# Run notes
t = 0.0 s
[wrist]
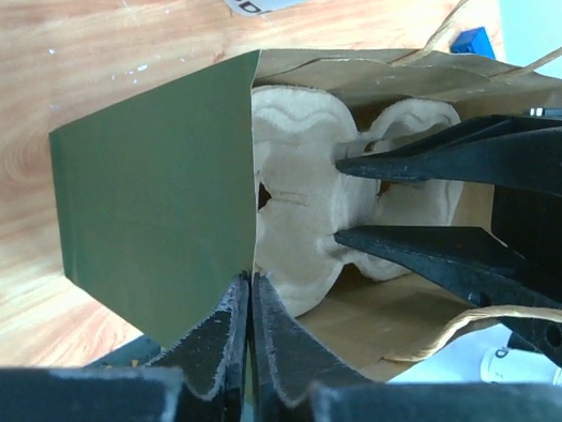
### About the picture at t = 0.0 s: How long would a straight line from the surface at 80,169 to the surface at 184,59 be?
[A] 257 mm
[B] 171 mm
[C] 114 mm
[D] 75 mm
B

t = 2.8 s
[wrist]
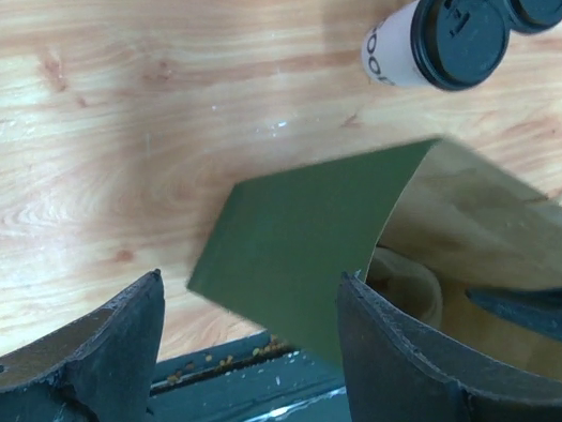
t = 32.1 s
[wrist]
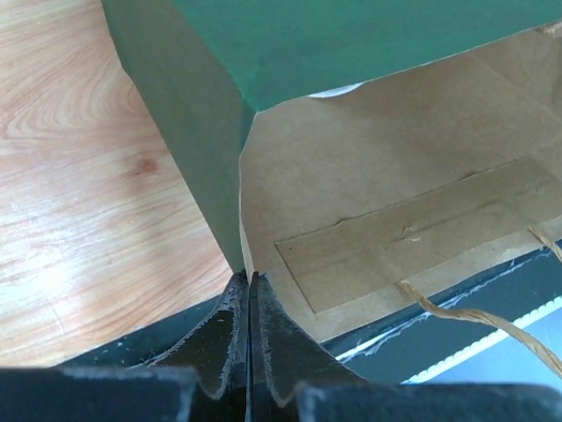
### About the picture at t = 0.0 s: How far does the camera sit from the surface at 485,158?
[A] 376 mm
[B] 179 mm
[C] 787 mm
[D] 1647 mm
B

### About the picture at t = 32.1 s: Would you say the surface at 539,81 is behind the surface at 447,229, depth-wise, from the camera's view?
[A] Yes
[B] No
A

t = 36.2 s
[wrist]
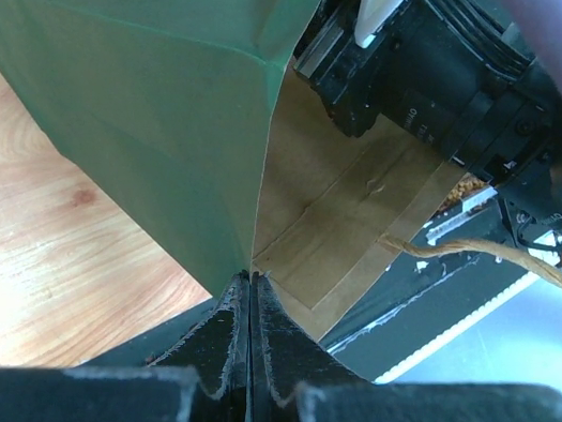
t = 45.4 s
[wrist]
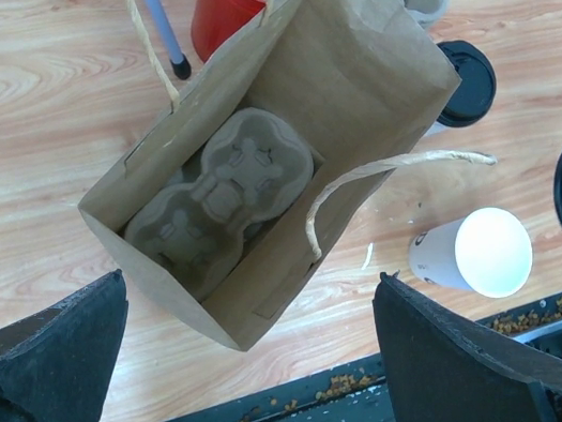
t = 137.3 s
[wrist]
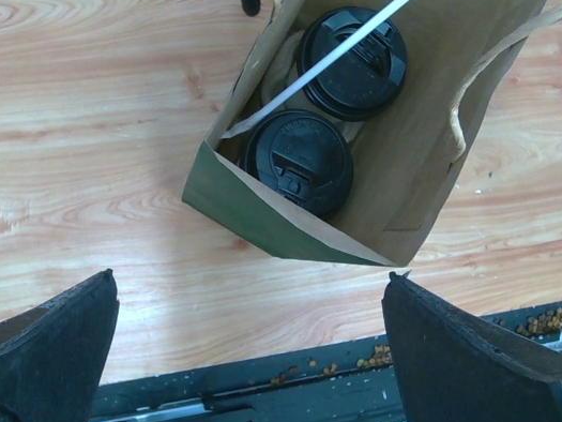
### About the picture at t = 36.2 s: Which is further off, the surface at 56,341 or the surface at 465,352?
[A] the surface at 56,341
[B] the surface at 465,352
B

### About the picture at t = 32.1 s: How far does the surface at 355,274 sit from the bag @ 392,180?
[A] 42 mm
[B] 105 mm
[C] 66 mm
C

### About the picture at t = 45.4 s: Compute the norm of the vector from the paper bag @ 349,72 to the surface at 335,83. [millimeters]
23 mm

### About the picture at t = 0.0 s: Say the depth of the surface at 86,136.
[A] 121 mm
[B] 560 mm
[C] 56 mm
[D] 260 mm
D

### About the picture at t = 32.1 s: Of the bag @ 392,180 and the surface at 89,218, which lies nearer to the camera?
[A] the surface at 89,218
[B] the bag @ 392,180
B

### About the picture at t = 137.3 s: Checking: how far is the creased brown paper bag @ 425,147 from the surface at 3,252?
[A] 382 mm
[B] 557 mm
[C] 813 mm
A

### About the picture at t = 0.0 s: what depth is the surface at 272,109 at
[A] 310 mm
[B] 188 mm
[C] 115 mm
B

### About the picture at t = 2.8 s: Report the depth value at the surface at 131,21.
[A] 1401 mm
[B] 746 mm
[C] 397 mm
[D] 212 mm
C

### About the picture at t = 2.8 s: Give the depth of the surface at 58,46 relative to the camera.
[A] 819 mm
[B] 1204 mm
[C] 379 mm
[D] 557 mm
C

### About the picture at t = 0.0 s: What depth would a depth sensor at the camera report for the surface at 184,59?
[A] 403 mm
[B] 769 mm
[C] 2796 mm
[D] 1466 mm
A

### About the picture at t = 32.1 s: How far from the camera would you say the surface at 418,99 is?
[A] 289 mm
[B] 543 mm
A

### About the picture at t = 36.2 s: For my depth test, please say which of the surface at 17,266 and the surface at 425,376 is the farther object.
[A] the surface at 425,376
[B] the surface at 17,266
A

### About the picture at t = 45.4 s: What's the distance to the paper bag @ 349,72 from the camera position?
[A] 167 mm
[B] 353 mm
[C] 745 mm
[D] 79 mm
B

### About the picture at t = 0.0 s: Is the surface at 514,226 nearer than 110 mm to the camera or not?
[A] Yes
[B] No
B

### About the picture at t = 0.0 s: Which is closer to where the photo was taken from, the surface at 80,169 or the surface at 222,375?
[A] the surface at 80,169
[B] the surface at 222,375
B

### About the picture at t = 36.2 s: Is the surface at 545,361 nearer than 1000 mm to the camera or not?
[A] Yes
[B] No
A

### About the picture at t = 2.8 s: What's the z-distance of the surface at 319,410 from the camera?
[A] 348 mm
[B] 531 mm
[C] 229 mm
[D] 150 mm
B

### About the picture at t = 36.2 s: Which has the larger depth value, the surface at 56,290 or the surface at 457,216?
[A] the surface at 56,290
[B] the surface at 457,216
B

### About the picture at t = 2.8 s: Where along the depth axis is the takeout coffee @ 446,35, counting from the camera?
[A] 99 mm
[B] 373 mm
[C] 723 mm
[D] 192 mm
B

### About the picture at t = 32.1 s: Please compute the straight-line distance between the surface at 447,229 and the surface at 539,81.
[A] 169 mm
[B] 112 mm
B

